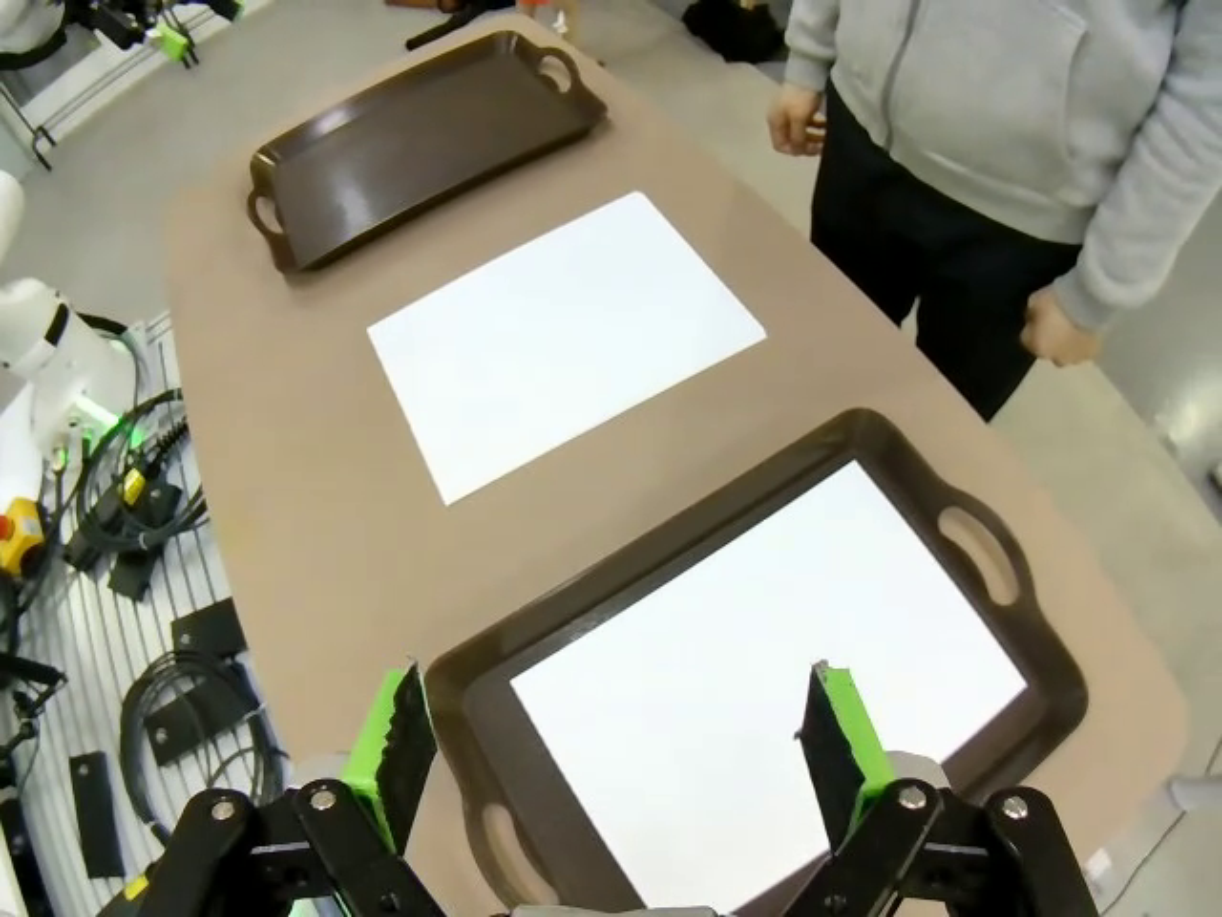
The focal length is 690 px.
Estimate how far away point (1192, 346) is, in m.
1.508
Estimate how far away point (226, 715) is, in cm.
59.9
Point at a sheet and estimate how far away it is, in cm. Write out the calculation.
Location: (564, 335)
Endpoints: (405, 417), (701, 261)
Apparent span = sqrt((701 - 405)**2 + (417 - 261)**2) = 335 px
True span ~ 29.5 cm
Distance = focal length * true span / apparent span = 690 * 29.5 / 335 = 60.8 cm
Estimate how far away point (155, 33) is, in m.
0.416
